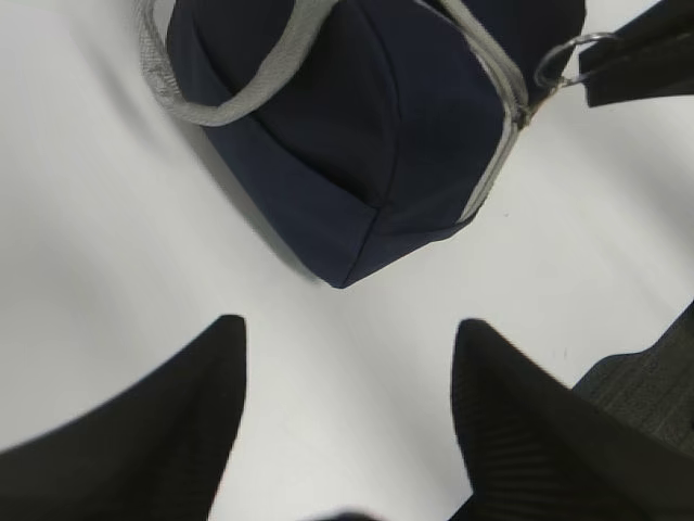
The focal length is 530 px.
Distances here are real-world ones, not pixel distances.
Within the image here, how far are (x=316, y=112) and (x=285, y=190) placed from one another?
7.4 centimetres

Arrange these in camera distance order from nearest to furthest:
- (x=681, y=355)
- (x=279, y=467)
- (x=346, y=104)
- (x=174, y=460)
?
1. (x=174, y=460)
2. (x=346, y=104)
3. (x=279, y=467)
4. (x=681, y=355)

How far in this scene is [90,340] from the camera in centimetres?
33.6

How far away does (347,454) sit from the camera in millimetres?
353

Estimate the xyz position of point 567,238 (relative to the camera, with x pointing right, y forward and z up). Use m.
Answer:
(0.179, 0.436, 0.003)

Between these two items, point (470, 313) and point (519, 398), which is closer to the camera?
point (519, 398)

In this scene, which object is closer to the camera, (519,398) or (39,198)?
(519,398)

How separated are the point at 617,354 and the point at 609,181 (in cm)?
14.6

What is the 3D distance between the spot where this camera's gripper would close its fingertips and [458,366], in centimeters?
2.4

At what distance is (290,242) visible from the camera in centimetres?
35.9

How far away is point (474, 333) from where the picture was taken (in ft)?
0.369

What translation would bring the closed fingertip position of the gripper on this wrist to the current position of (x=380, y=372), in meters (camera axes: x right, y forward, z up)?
(0.020, 0.252, -0.056)

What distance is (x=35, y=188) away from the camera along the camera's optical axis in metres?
0.354

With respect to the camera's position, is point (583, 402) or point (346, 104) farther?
point (346, 104)

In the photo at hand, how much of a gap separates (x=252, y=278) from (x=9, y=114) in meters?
0.197

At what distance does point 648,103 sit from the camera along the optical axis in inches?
19.45

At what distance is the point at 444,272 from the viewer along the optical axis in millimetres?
403

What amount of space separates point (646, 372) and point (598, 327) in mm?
865

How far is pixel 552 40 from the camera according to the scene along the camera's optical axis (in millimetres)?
247

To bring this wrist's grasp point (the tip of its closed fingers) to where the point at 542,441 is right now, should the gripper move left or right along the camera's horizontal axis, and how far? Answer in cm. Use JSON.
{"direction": "right", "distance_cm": 2.6}

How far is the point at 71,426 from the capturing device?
74 mm

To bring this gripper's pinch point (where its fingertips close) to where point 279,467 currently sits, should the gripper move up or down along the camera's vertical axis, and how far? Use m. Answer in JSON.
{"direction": "down", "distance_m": 0.108}

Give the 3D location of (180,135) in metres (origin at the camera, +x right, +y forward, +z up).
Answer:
(-0.120, 0.386, 0.077)

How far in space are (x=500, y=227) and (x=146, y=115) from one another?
11.01 inches

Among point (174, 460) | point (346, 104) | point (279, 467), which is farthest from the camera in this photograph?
point (279, 467)

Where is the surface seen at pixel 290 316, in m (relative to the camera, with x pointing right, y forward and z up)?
(-0.039, 0.368, -0.051)

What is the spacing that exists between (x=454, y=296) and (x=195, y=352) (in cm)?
32.2
